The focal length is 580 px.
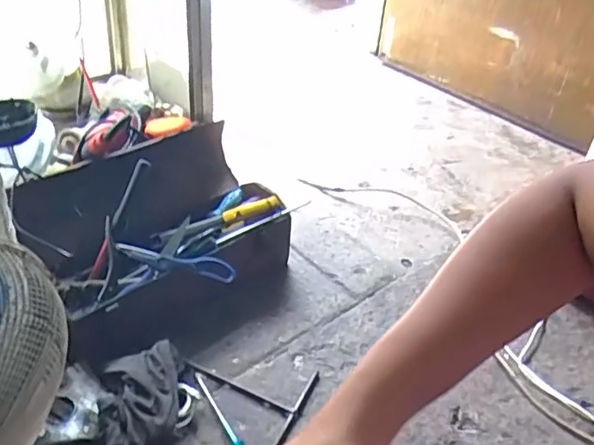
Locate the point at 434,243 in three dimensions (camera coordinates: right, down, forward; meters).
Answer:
(0.299, 0.046, 1.249)

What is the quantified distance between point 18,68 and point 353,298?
2.582 feet

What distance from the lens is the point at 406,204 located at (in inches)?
52.22

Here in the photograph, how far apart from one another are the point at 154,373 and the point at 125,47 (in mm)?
845

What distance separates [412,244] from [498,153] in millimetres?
455

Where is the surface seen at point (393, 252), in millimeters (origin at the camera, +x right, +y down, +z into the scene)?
(205, 63, 1220)

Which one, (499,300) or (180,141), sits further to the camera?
(180,141)

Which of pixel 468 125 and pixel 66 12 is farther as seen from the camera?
pixel 468 125

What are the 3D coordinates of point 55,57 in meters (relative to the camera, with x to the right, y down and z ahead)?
(-0.465, -0.317, 1.108)

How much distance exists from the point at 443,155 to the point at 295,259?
533 millimetres

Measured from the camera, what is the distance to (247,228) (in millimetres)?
1053

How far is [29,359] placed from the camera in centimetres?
51.4

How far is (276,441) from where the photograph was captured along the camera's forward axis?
85.0cm

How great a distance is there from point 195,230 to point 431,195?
0.615 m

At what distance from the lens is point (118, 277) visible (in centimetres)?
96.1

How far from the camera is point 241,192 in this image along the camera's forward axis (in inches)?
44.18

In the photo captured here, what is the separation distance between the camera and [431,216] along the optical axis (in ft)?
4.296

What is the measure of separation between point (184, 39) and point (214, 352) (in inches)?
23.31

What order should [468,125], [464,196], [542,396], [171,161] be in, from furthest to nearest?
[468,125] > [464,196] > [171,161] > [542,396]

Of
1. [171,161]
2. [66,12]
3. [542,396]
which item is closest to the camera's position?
[542,396]

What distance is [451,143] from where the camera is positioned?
1524 millimetres

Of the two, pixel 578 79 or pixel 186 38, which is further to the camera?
pixel 578 79

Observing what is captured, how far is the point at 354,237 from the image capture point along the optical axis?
123.0 centimetres
